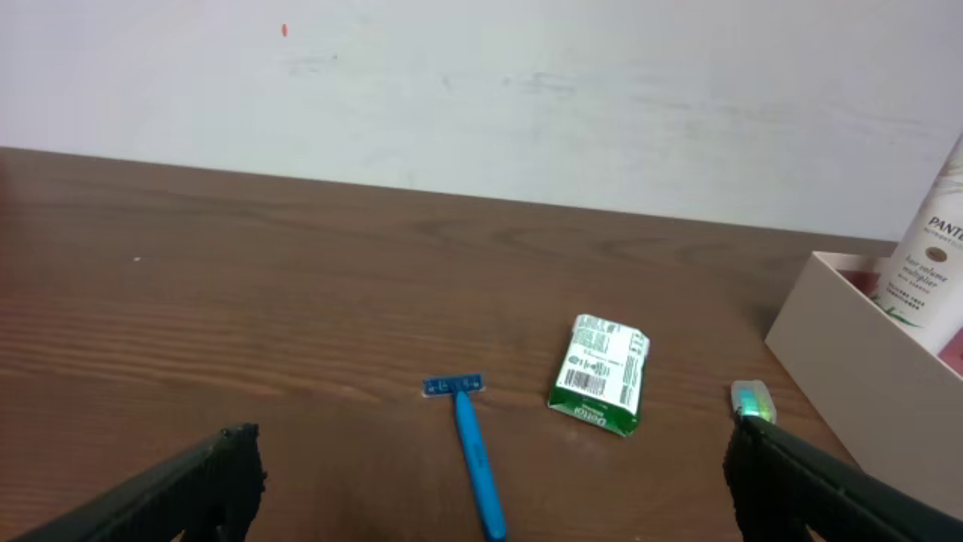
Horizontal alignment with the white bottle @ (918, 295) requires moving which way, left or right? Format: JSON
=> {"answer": "right"}
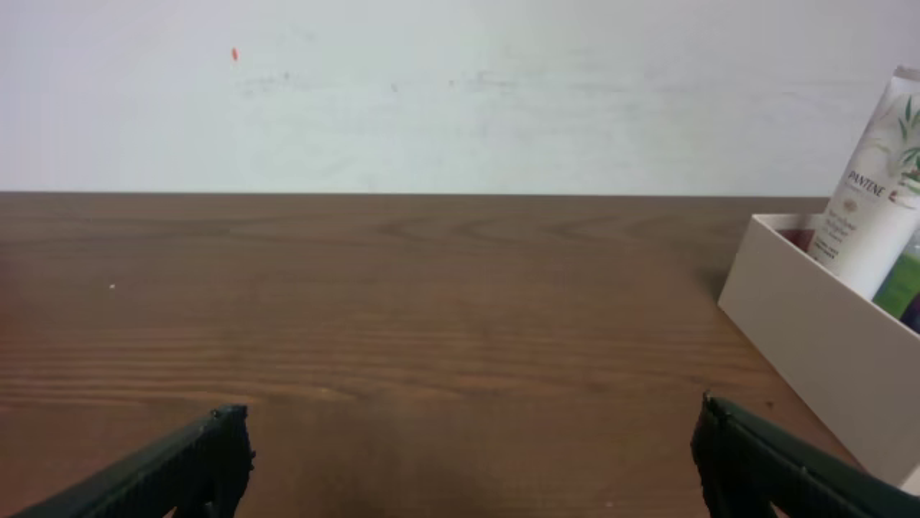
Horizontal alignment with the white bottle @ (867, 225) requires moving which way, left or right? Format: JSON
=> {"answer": "right"}
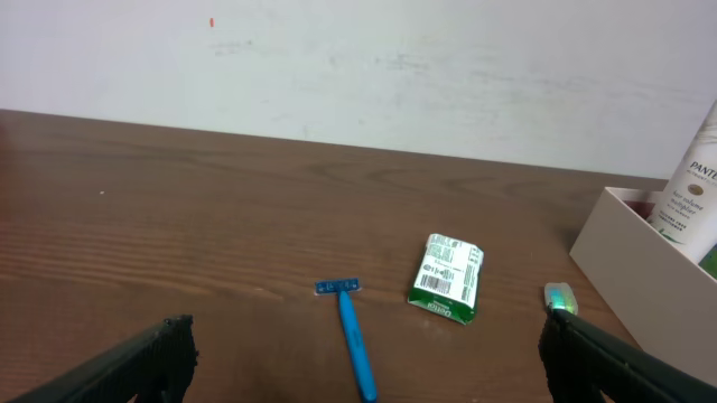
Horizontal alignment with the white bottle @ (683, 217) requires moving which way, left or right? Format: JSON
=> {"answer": "right"}
